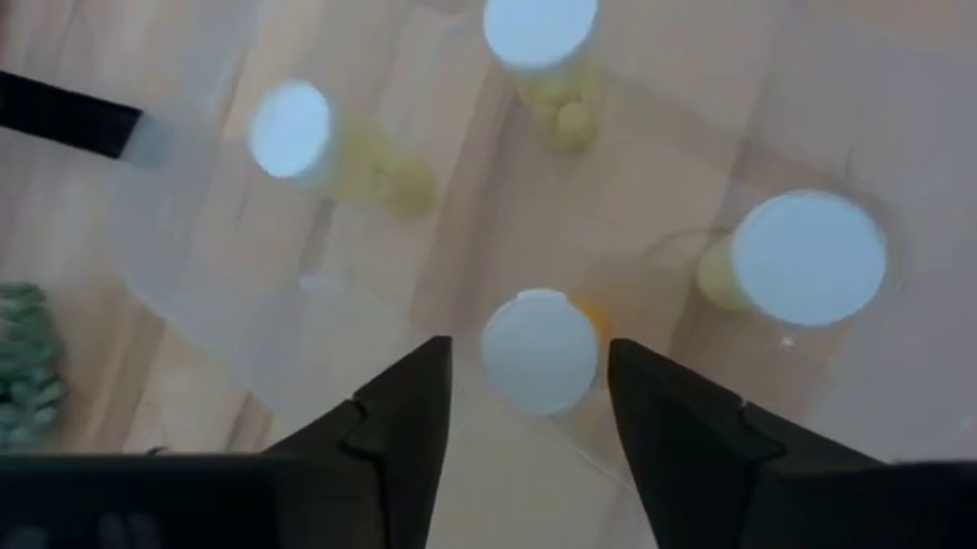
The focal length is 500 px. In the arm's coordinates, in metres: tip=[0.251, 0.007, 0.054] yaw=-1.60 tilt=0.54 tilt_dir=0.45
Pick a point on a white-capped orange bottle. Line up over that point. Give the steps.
White-capped orange bottle: pixel (538, 354)
Spot straight below the gripper: (538, 365)
Gap right in the picture ≈ 0.000 m
Gap up in the picture ≈ 0.002 m
Picture right, in the arm's axes = (cos(yaw), sin(yaw)) = (cos(-1.60), sin(-1.60)) = (-0.029, -1.000)
Picture up, in the arm's axes = (-sin(yaw), cos(yaw)) = (1.000, -0.029)
Move = gap right × picture right + gap up × picture up = 0.000 × (-0.029, -1.000) + 0.002 × (1.000, -0.029) = (0.002, 0.000) m
Target = tip + move = (0.251, 0.007) + (0.002, 0.000) = (0.253, 0.007) m
Length of the move = √(0.002² + 0.000²) = 0.002 m
Lined up before the move (within 0.02 m)? 0.002 < 0.02, so yes
